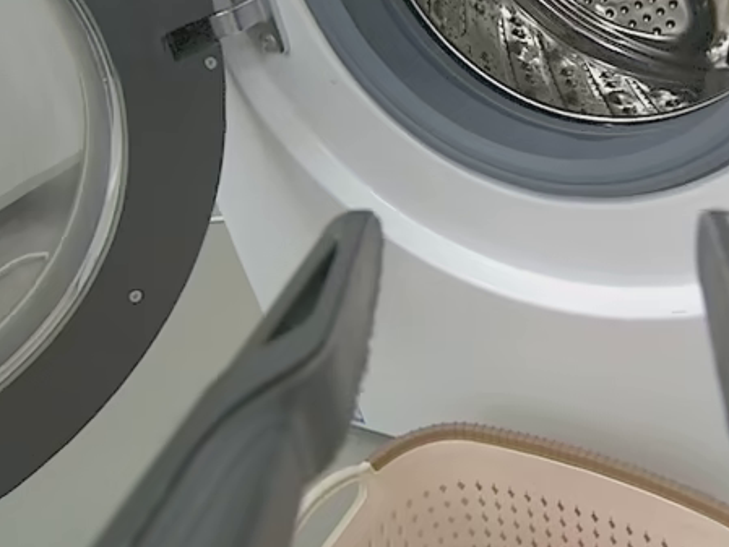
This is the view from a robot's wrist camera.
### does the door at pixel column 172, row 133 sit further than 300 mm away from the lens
yes

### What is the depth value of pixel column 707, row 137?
I'd estimate 418 mm.

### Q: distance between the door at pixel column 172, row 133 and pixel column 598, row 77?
Around 432 mm.

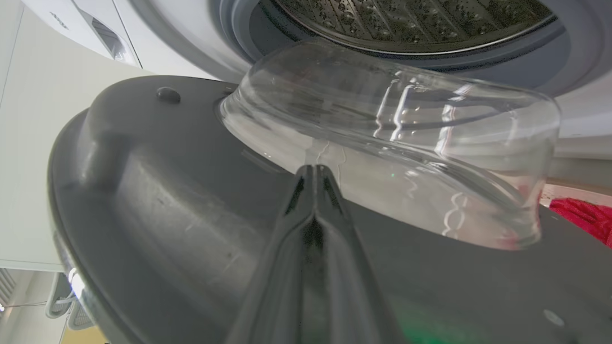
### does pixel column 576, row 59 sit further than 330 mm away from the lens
no

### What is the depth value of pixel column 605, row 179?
I'd estimate 374 mm.

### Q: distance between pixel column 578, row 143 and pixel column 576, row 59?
Around 222 mm.

